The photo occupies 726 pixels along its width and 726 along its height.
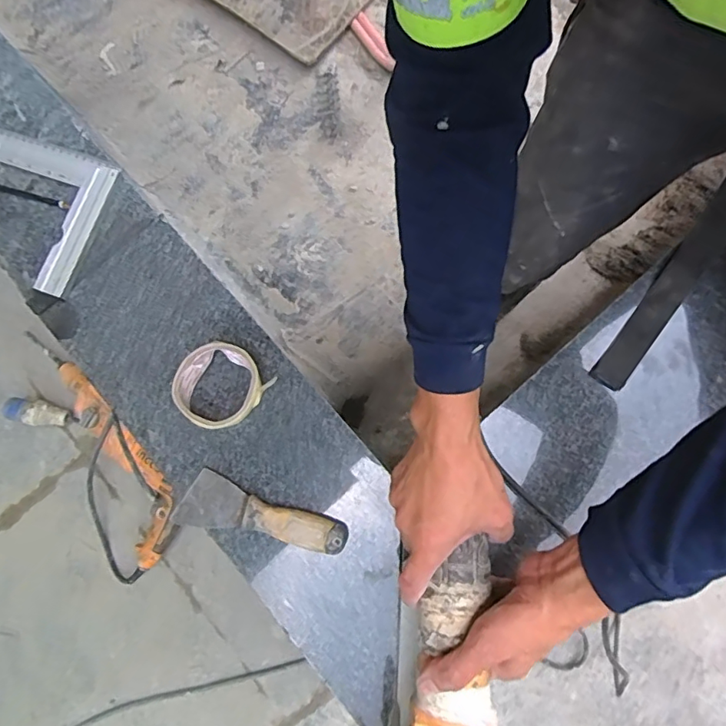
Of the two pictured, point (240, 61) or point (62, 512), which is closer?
point (62, 512)

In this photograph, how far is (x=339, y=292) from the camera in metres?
1.174

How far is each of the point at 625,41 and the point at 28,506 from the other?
1171 millimetres

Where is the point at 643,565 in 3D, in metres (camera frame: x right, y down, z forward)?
(0.183, 0.132, 0.333)

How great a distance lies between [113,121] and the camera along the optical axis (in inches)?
52.31

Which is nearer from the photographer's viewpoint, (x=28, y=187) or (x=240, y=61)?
(x=28, y=187)

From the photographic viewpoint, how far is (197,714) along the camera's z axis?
0.903 metres

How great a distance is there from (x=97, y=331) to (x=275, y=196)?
76.8 cm

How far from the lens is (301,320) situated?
45.87 inches

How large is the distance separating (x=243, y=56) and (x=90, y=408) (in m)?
0.964

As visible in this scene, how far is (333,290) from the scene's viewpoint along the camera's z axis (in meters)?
1.178

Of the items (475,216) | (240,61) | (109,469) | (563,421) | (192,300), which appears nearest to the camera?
(475,216)

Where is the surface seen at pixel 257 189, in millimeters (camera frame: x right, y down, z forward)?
(-256, -424, 1244)

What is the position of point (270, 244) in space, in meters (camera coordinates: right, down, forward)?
(-0.218, -0.281, 1.210)

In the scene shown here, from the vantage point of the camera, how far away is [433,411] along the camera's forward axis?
39.4cm

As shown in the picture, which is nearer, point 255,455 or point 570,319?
point 255,455

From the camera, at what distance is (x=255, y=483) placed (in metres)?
0.522

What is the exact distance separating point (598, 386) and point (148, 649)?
2.944 feet

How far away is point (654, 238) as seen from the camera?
1.101 m

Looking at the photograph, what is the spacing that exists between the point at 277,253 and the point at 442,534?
36.52 inches

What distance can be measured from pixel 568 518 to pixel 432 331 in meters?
0.264

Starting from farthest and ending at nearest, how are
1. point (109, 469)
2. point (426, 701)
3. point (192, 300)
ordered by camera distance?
point (109, 469), point (192, 300), point (426, 701)

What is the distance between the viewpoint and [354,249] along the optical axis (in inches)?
46.63
